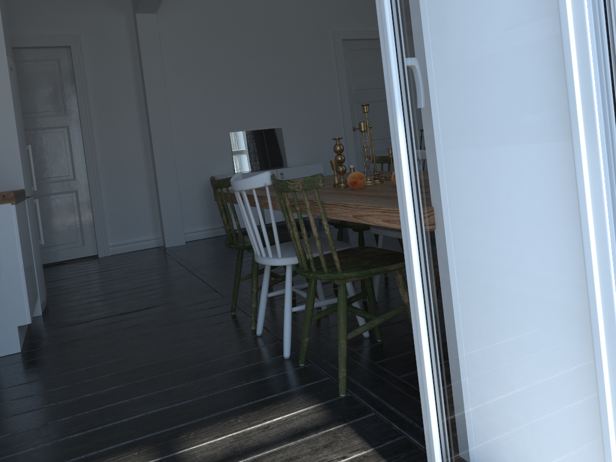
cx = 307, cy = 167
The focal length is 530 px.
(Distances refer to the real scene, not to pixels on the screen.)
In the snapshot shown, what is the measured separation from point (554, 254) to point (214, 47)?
40.8 feet

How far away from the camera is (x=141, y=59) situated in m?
5.97

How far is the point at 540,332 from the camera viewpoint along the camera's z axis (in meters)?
14.4

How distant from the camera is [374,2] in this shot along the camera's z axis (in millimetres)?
7446

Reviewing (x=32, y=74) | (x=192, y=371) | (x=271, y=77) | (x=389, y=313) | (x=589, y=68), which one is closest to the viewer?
(x=589, y=68)

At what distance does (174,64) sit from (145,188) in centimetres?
151

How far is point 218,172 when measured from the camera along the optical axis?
21.3 ft

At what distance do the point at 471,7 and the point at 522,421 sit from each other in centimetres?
1122

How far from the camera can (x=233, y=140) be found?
21.5 ft

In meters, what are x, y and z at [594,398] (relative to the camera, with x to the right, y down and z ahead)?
(7.44, 5.99, 13.74)

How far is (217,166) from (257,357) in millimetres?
4242

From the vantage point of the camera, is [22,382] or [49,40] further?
[49,40]

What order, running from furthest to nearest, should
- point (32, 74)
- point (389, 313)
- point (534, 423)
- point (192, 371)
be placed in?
1. point (534, 423)
2. point (32, 74)
3. point (192, 371)
4. point (389, 313)

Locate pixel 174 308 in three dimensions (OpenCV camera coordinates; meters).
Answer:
(-0.86, 0.91, 3.40)

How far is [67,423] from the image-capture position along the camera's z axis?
199cm

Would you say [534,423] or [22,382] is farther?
[534,423]

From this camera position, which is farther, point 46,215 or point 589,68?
point 46,215

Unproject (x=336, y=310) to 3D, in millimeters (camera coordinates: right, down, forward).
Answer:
(124, 619, 2304)

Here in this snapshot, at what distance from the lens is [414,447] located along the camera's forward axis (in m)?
1.57

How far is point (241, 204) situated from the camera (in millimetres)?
2489

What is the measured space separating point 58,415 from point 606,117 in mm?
2171

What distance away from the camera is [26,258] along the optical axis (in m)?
3.13

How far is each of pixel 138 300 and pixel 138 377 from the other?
1.45 metres
